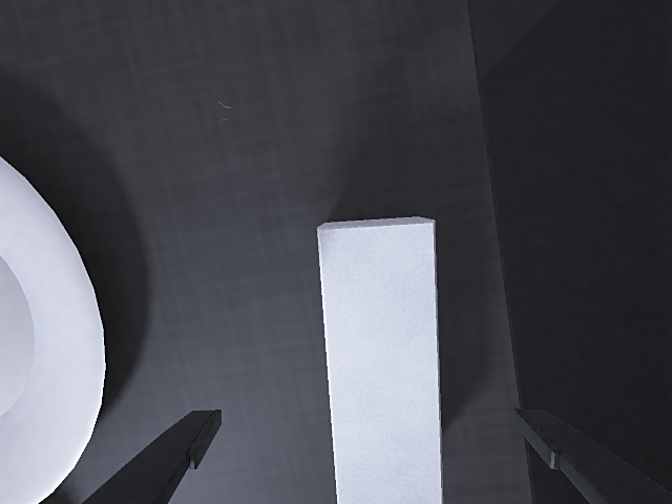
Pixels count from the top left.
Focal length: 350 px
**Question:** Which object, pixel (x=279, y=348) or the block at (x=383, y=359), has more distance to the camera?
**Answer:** Pixel (x=279, y=348).

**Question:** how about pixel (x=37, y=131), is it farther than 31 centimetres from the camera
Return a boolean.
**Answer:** False

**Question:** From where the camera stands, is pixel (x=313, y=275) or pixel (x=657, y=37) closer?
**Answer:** Pixel (x=313, y=275).

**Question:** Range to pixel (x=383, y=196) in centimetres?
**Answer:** ~12.4 centimetres.

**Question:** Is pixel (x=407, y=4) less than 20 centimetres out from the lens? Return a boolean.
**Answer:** True

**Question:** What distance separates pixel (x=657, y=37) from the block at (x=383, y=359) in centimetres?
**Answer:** ~48.6 centimetres.

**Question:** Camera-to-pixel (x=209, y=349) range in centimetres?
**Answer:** ~13.5 centimetres.

